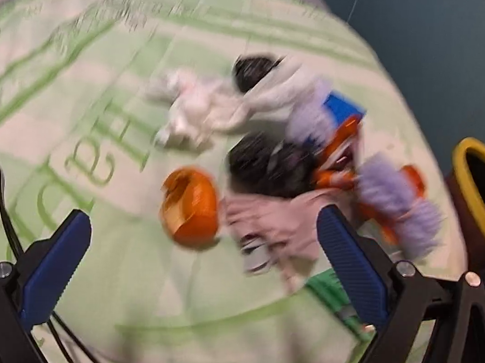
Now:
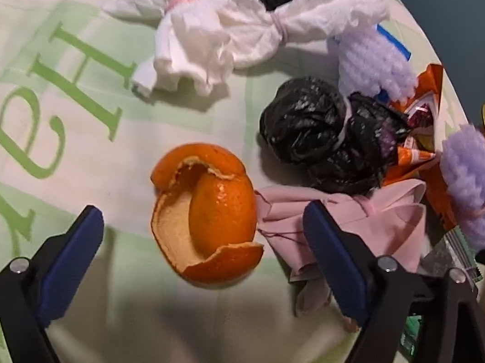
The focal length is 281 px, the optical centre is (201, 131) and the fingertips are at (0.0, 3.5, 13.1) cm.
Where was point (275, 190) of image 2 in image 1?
[234, 197]
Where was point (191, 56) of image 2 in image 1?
[189, 124]
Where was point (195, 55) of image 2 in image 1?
[191, 123]
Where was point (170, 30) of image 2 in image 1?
[178, 108]
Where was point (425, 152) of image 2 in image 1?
[347, 177]
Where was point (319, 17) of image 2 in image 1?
[270, 96]
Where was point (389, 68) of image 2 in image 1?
[317, 122]
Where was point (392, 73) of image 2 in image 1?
[318, 125]
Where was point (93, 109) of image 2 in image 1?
[132, 152]
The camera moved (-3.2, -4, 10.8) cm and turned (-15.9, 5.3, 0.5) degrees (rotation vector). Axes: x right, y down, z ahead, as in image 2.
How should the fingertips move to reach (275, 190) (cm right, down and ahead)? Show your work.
Same point in image 1: (234, 197)
Lens distortion: small
Without the rotation = (234, 197) rotated by (15.9, -5.3, -0.5) degrees = (207, 117)
Disparity in y = 117 - 190 = -73 px
Pixels from centre = 117 - 131 = -14 px
Depth = (focal length · move down - pixels from centre · move ahead) / disparity = (281 · (-4) - (-14) · 10.8) / (-73) = (-1124 - (-151.2)) / (-73) = -972.8 / (-73) = 13.3 cm
Right of the camera = (x - centre x) · depth / focal length = (275 - 201) · 13.3 / 281 = 3.5 cm
Down from the camera = (y - centre y) · depth / focal length = (190 - 131) · 13.3 / 281 = 2.8 cm
From the fingertips = (right, down, depth) - fingertips = (3.5, 2.8, 13.3) - (0.0, 3.5, 13.1) = (3.5, -0.7, 0.2) cm
If I closed now, would that point be between the fingertips? maybe
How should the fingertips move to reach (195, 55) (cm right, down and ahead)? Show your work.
Same point in image 1: (191, 123)
Lens distortion: small
Without the rotation = (191, 123) rotated by (15.9, -5.3, -0.5) degrees = (163, 42)
Disparity in x = 163 - 195 = -32 px
Pixels from centre = 163 - 201 = -38 px
Depth = (focal length · move right - pixels from centre · move ahead) / disparity = (281 · (-3.2) - (-38) · 10.8) / (-32) = (-899.2 - (-410.4)) / (-32) = -488.8 / (-32) = 15.3 cm
Right of the camera ≈ -0.4 cm
Down from the camera ≈ -4.3 cm
From the fingertips = (right, down, depth) - fingertips = (-0.4, -4.3, 15.3) - (0.0, 3.5, 13.1) = (-0.4, -7.8, 2.2) cm
If I closed now, would that point be between the fingertips? no
